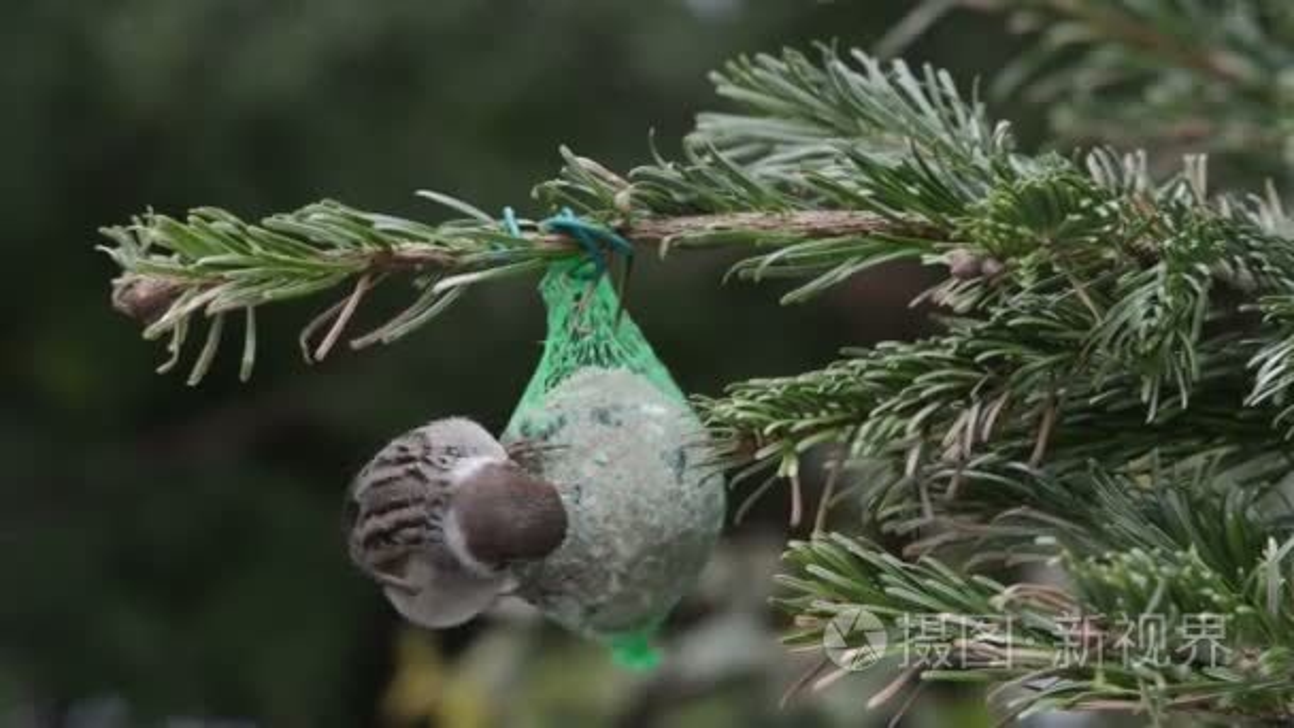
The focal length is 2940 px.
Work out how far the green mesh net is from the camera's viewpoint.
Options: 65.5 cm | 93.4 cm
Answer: 93.4 cm
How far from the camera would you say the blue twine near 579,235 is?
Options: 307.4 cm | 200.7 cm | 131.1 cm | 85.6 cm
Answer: 85.6 cm
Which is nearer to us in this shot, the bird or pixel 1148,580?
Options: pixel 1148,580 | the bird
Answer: pixel 1148,580
